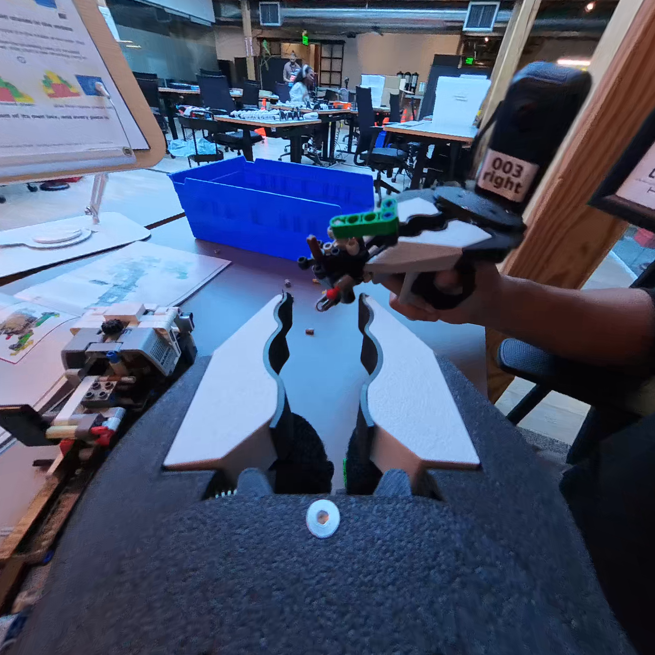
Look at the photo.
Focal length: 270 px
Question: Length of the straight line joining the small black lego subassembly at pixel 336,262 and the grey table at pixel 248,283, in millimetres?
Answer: 284 millimetres

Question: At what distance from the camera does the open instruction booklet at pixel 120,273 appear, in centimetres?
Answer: 38.4 centimetres

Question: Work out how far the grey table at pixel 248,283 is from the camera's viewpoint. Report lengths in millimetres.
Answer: 393 millimetres

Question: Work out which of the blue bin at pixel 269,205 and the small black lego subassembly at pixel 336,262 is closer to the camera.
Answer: the small black lego subassembly

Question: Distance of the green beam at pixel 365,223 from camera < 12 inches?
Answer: yes

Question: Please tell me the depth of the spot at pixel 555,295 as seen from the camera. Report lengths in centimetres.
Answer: 30.2 centimetres

